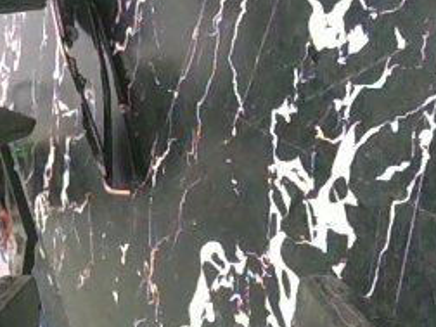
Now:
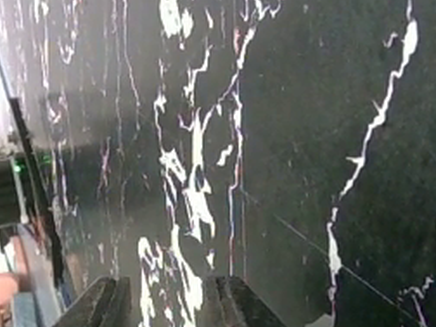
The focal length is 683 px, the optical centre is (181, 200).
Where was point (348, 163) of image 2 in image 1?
out of view
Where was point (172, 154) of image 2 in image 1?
[293, 164]
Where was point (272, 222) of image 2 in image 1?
out of view
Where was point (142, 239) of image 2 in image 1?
[211, 243]
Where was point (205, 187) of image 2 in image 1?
[347, 199]
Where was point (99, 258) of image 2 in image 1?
[118, 258]
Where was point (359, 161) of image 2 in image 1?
out of view
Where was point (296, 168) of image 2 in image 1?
out of view
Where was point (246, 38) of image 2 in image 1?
out of view
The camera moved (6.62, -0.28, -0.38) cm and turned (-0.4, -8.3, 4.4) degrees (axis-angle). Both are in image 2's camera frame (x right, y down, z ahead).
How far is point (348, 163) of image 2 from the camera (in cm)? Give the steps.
In image 1: out of view, so can't triangulate
Depth ≈ 11.3 cm
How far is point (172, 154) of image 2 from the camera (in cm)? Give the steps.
In image 1: (293, 164)
Lens distortion: small
With the camera's turn undone = (293, 164) rotated by (0.4, 8.3, -4.4) degrees = (394, 145)
Shift in x = 394 - 172 = 222 px
Pixels from centre = 394 - 181 = 213 px
Depth = (focal length × move right - pixels from centre × move ahead) / shift = (683 × 6.62 - 213 × (-0.38)) / 222 = (4521.46 - (-80.94)) / 222 = 4602.4 / 222 = 20.7 cm
